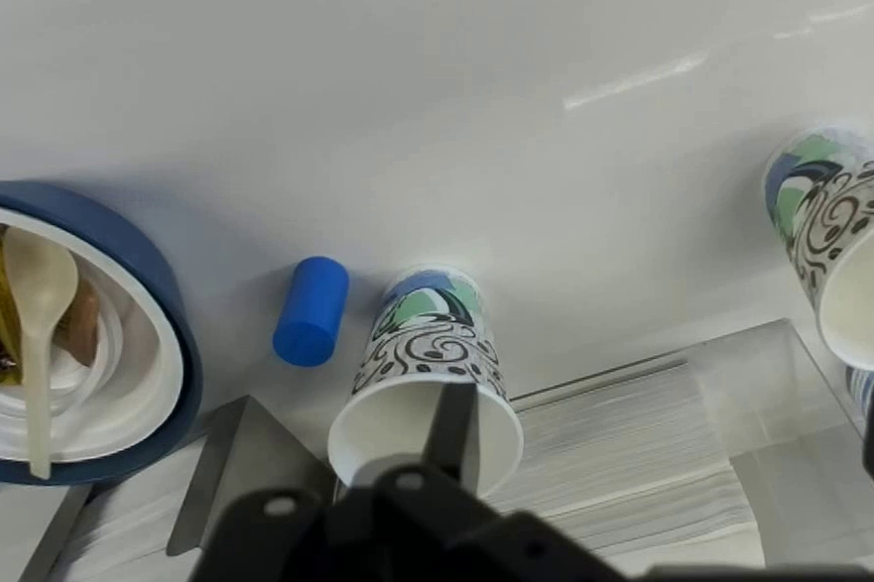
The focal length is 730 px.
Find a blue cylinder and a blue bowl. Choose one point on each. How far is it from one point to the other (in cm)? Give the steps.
Blue cylinder: at (304, 340), depth: about 35.2 cm
Blue bowl: at (44, 201), depth: about 32.4 cm
Offset in the image plane: about 12.4 cm
Depth offset = 35.2 - 32.4 = 2.8 cm
Total distance = sqrt(offset in the image plane^2 + depth offset^2) = sqrt(12.4^2 + 2.8^2) = 12.7 cm
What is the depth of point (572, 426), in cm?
44.2
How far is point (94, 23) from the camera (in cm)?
31.9
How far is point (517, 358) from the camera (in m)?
0.452
